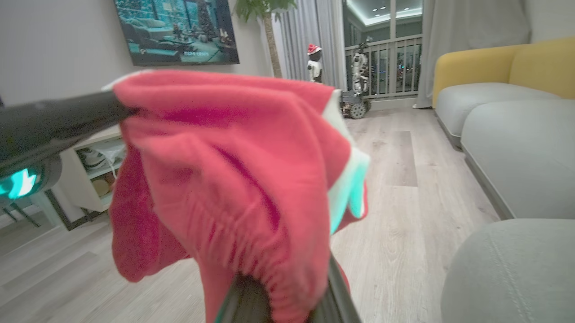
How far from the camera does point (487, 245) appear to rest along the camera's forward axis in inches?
14.33

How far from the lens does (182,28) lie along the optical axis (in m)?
1.87

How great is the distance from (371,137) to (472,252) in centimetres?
187.9

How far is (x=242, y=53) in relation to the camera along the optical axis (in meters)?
2.66

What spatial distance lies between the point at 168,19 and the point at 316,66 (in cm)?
212.8

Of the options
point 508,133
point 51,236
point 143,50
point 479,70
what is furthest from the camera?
point 479,70

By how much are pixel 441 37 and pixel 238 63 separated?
259.9cm

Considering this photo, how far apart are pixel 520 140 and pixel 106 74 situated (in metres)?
2.23

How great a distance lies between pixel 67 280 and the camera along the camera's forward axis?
36.37 inches

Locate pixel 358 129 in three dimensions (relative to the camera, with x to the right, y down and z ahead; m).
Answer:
(0.798, -0.363, 2.523)

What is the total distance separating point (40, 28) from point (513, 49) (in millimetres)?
3638

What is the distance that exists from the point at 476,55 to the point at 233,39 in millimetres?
2474

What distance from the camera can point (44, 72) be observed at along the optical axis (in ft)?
3.99

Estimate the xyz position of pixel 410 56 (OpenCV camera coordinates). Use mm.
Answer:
(1835, -1581, 3338)

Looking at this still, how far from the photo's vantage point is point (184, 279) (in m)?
0.84

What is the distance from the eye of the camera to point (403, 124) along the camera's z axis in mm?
2471

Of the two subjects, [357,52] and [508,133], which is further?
[357,52]

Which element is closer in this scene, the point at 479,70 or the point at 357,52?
the point at 479,70

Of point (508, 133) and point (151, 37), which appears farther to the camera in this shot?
point (151, 37)

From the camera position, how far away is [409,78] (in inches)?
135.13

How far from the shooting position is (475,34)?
2.64m

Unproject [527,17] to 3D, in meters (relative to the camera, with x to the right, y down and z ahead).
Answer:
(2.655, -1.603, 2.345)

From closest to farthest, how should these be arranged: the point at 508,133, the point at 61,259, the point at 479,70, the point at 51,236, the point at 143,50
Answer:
the point at 508,133
the point at 61,259
the point at 51,236
the point at 143,50
the point at 479,70
